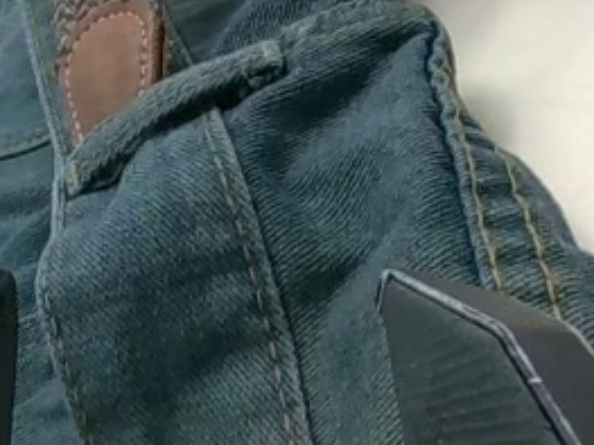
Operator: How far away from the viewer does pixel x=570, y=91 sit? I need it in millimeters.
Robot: Close to 191 millimeters.
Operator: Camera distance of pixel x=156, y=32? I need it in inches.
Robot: Close to 8.4 inches.
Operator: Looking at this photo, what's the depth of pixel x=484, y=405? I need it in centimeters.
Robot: The camera is 7.8 centimeters from pixel x=484, y=405.
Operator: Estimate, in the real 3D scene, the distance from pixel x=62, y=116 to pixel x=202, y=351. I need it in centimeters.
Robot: It's about 9.9 centimeters.
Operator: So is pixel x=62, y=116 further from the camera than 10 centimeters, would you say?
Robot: Yep
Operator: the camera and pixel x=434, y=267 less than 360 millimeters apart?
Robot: Yep
